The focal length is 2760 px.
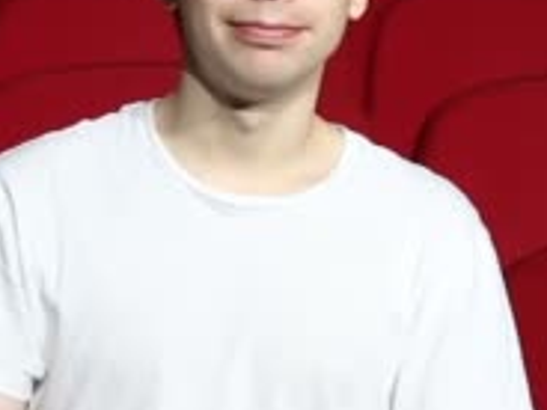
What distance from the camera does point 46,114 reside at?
269 cm

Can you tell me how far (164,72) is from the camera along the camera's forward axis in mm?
2734

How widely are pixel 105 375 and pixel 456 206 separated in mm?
274

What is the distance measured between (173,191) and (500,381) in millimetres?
264

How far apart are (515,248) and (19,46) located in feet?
2.56

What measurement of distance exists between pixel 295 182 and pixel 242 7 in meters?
0.14

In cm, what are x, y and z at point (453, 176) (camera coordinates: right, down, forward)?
(17, -3, 264)

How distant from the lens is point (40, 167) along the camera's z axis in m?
1.91

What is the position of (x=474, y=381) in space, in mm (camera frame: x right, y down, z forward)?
(138, 122, 1901)

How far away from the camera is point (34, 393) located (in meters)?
1.92

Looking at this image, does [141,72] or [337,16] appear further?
[141,72]

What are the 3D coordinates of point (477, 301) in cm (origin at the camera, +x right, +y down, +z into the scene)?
(14, 7, 191)

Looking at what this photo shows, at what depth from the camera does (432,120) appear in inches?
105

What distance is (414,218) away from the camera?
1.91 metres

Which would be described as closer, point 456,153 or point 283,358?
point 283,358

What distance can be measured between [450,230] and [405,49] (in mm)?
1261

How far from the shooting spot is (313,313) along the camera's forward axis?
1.88 metres

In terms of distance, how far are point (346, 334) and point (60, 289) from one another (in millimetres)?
198

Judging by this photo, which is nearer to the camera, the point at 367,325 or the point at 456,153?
the point at 367,325

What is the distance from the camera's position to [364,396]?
6.23 ft

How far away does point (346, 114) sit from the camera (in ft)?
9.13
